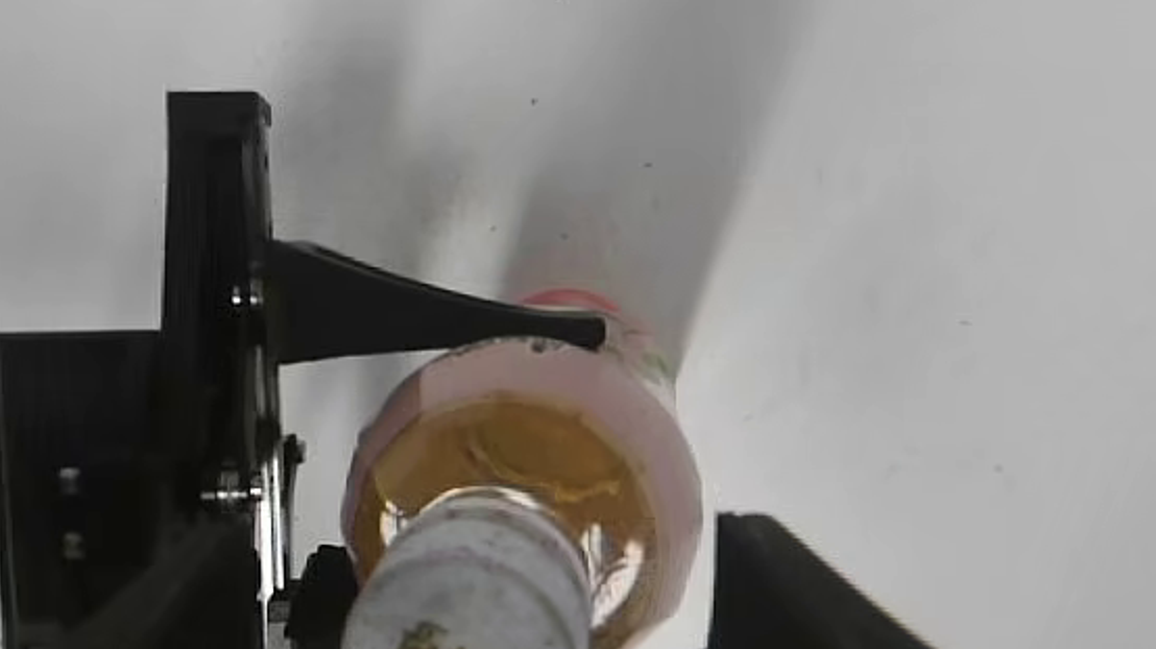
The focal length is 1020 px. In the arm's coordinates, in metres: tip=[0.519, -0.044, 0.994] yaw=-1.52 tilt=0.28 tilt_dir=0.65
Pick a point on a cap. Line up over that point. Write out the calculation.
Cap: at (464, 635)
Where the gripper would land: (483, 594)
Gap right in the image ≈ -0.002 m
Gap up in the image ≈ -0.003 m
Image right, in the arm's axes = (cos(yaw), sin(yaw)) = (cos(-1.52), sin(-1.52)) = (0.051, -0.999)
Image up, in the arm's axes = (-sin(yaw), cos(yaw)) = (0.999, 0.051)
Move = gap right × image right + gap up × image up = -0.002 × (0.051, -0.999) + (-0.003) × (0.999, 0.051) = (-0.003, 0.002) m
New position = tip + move = (0.519, -0.044) + (-0.003, 0.002) = (0.516, -0.042) m
Length of the move = √((-0.003)² + 0.002²) = 0.004 m
Lined up already (within 0.02 m)? 0.004 < 0.02, so yes
